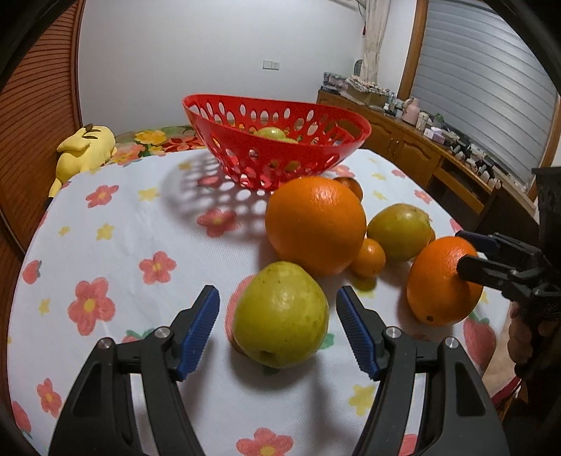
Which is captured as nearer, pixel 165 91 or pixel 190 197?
pixel 190 197

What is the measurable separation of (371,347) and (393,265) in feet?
0.56

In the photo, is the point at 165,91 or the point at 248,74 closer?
the point at 165,91

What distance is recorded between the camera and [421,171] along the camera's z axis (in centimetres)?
118.2

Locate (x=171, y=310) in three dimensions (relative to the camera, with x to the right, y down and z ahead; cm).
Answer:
(-8.0, 5.8, 14.0)

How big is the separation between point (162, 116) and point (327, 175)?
1.96 metres

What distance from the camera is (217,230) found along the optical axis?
20.7 centimetres

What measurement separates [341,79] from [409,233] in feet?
7.02

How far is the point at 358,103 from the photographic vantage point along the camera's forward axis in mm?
1530

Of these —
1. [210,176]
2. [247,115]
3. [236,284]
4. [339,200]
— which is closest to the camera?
[339,200]

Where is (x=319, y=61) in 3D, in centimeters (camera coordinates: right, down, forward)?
(42.2, -178.6, 169.9)

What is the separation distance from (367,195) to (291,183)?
195mm

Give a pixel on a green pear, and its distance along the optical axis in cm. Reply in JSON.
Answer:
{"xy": [280, 314], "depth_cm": 10.1}

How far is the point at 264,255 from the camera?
195 mm

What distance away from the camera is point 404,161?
1295mm

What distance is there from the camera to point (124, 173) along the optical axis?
0.844 feet

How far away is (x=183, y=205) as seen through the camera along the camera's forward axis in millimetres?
226

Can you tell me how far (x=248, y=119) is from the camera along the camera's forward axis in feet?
1.08
